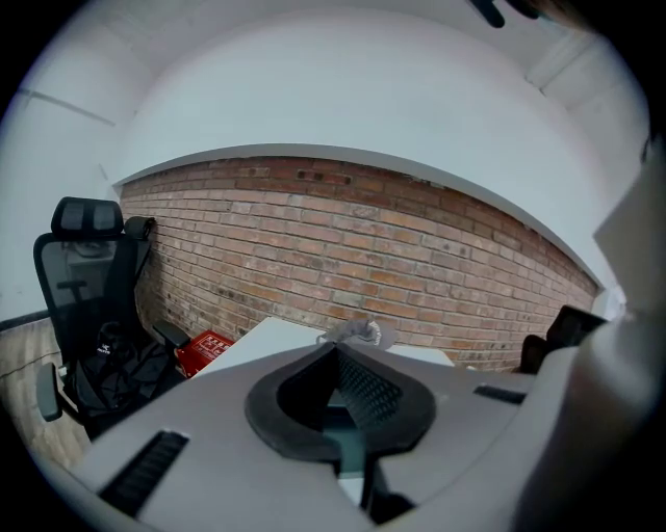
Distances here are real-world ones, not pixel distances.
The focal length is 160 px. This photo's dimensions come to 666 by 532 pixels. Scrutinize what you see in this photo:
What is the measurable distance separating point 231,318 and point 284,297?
340 mm

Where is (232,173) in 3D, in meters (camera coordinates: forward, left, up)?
(0.630, 0.495, 0.459)

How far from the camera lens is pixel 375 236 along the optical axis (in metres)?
0.589

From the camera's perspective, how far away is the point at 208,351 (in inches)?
23.14

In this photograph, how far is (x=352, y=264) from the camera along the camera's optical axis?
0.608 meters

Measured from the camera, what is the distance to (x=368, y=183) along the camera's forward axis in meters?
0.571

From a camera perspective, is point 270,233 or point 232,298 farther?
point 232,298

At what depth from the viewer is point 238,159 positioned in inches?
24.34

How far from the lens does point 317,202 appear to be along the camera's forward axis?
0.600 meters

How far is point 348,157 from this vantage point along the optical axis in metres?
0.495

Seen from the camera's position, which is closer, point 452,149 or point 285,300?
point 452,149

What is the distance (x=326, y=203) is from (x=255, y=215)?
31.8cm

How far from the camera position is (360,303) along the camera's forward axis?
619 millimetres

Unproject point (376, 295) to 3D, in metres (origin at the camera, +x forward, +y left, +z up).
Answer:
(0.609, -0.171, -0.119)

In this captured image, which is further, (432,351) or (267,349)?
(432,351)

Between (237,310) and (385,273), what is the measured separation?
70.4 centimetres

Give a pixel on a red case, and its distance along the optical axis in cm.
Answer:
[207,349], 59.6 cm

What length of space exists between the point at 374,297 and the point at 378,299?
0.063 ft
